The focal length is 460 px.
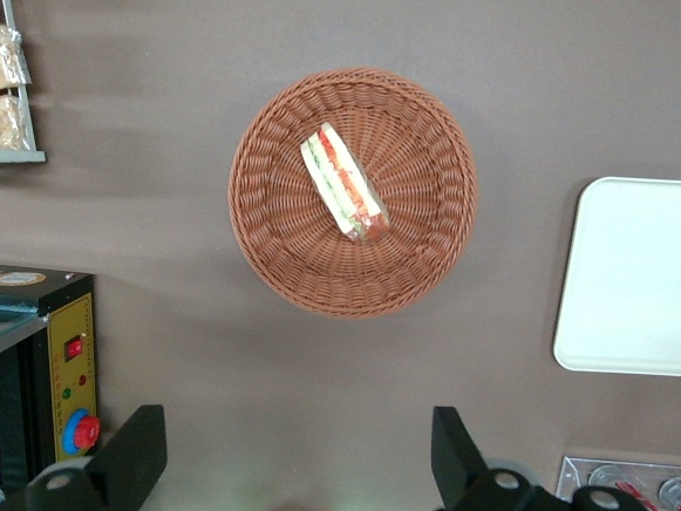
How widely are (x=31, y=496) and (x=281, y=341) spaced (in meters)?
0.544

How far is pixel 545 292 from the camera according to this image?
0.615 m

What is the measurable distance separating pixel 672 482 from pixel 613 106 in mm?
546

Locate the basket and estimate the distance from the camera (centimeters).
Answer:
(263, 250), 57.0 centimeters

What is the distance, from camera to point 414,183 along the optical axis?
0.573 meters

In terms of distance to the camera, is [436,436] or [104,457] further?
[436,436]

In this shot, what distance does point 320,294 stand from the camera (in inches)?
22.80

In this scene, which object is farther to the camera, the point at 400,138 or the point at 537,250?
the point at 537,250

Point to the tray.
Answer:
(644, 285)

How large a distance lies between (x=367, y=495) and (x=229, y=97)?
60.4 cm

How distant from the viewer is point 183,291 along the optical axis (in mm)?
624

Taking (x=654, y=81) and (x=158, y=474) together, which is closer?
(x=158, y=474)

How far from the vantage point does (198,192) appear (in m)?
0.596

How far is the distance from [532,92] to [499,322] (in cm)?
30.0

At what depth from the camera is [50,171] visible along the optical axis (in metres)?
0.593

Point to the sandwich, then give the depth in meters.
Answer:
(344, 197), 0.483 meters

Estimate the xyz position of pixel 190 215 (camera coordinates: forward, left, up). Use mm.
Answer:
(602, 199, 53)

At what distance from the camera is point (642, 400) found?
2.115 feet

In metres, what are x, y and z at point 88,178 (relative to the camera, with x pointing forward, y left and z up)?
(0.595, 0.332, 0.101)

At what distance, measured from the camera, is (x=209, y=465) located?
681 millimetres
